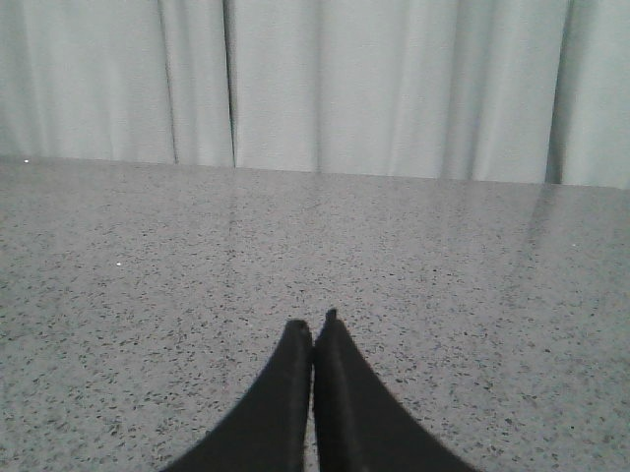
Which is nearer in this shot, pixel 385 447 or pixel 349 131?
pixel 385 447

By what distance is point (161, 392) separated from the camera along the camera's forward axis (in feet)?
0.77

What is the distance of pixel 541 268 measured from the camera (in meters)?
0.39

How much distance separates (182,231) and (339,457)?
367 millimetres

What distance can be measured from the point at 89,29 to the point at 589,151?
0.61 metres

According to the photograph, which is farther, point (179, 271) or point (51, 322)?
point (179, 271)

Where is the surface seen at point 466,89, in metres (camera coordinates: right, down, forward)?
(0.184, -0.155, 0.596)

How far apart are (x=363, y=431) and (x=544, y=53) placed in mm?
601

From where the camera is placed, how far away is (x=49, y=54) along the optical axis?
0.56 metres

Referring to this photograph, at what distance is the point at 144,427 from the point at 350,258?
0.21 metres

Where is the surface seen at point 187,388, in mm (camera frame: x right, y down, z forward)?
(-63, 84, 239)

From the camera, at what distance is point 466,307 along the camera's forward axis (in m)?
0.33

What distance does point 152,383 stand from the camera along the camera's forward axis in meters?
0.24

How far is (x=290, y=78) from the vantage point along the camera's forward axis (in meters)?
0.56

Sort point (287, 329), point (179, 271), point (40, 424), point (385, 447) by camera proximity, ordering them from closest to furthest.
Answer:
1. point (385, 447)
2. point (287, 329)
3. point (40, 424)
4. point (179, 271)

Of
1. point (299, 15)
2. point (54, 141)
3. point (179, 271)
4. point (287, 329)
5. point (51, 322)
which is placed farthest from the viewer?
point (54, 141)

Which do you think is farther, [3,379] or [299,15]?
[299,15]

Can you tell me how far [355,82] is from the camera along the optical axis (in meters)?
0.59

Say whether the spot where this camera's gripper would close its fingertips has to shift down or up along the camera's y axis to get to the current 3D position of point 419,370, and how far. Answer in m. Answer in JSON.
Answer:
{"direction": "down", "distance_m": 0.050}

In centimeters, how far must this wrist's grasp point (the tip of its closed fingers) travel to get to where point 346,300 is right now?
21.2

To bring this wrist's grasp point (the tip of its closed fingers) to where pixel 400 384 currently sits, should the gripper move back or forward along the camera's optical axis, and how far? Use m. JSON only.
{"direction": "forward", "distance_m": 0.135}

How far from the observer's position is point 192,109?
0.58m

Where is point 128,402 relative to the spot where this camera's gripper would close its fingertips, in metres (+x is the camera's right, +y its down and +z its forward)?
(-0.087, 0.054, 0.112)

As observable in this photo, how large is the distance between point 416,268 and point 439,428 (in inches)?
6.47

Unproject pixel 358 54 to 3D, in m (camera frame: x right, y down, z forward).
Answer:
(0.051, -0.193, 0.581)

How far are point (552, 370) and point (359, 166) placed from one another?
39.0cm

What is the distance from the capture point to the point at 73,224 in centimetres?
41.6
